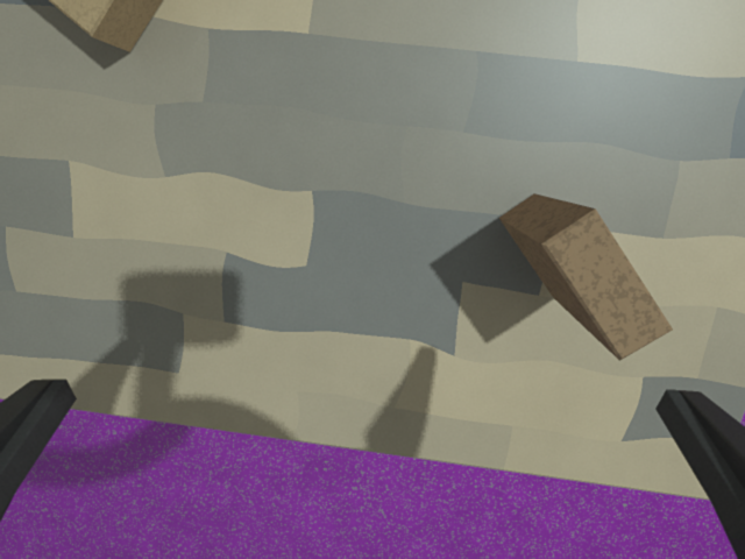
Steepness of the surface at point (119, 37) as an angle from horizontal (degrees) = 90
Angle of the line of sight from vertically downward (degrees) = 14
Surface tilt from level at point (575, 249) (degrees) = 0
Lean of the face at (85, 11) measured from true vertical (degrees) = 90
